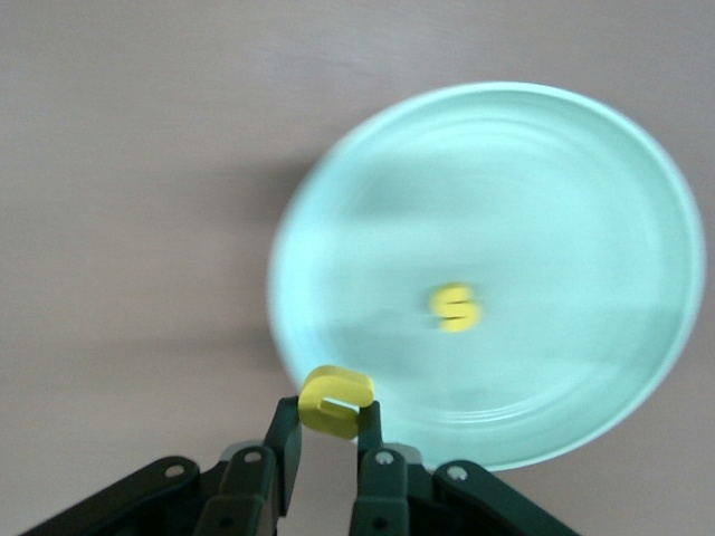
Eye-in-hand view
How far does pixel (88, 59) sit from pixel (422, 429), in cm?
25.4 centimeters
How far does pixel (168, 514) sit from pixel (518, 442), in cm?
19.6 centimeters
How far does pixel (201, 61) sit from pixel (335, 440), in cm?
21.9 centimeters
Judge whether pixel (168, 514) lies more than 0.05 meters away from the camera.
Yep
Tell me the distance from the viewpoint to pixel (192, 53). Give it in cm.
19.6 centimeters
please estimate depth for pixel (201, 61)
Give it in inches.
7.8 inches
